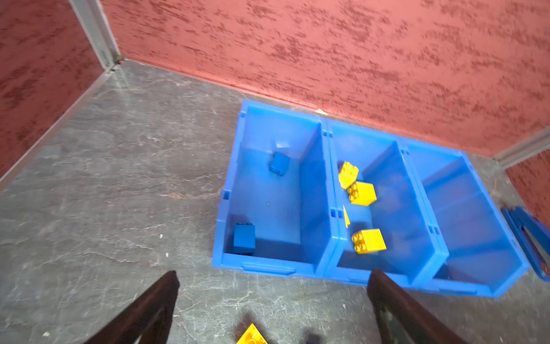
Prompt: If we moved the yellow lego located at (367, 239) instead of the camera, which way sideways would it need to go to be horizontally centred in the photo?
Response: left

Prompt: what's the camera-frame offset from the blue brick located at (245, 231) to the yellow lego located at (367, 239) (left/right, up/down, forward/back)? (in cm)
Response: right by 20.7; down by 2.5; forward by 3.9

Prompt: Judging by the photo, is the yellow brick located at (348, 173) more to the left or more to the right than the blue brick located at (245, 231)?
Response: right

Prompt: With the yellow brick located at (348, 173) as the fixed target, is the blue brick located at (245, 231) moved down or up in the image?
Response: up

